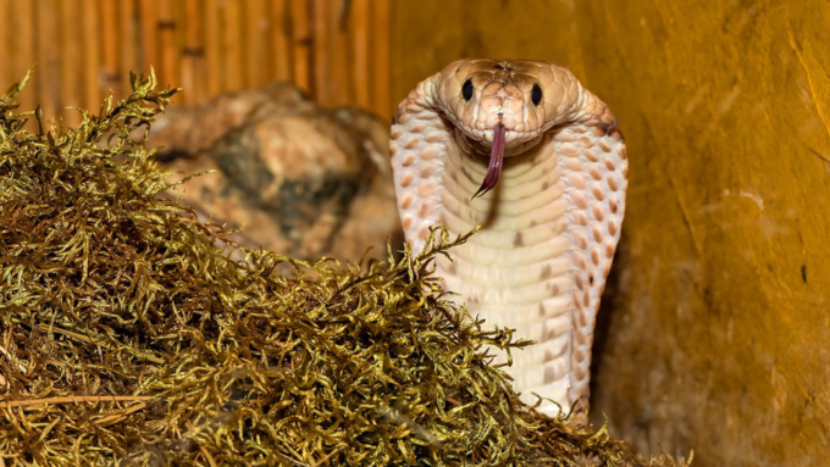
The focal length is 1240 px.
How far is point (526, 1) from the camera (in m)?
0.42
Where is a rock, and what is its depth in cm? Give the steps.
Location: (286, 171)
Endpoints: (156, 124), (396, 212)
Apparent size = √((396 - 156)² + (212 - 124)²) = 256 px
True size ≈ 10.0 cm
Distance from the camera = focal length × true size / apparent size = 1240 × 10.0 / 256 = 48.4 cm
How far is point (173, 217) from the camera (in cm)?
25.9
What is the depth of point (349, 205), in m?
0.49
